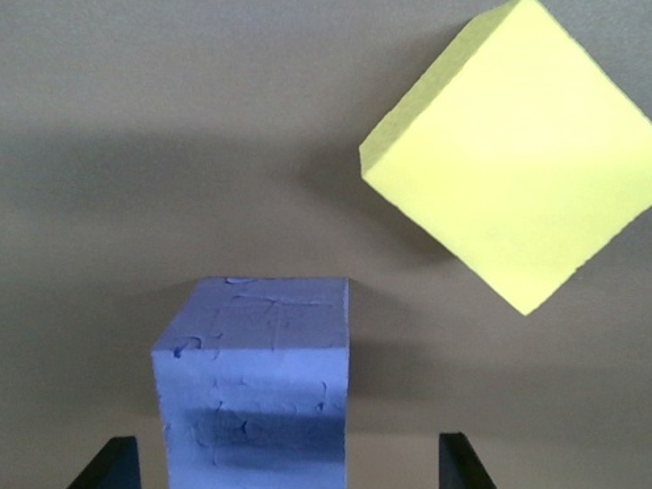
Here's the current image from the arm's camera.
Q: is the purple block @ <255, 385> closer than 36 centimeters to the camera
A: Yep
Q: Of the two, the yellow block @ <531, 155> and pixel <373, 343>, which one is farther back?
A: Pixel <373, 343>
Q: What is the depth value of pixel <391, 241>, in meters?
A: 0.201 meters
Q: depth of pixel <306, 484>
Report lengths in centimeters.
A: 16.0 centimeters
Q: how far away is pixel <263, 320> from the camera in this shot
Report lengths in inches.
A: 6.7 inches
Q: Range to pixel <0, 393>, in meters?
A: 0.237 meters
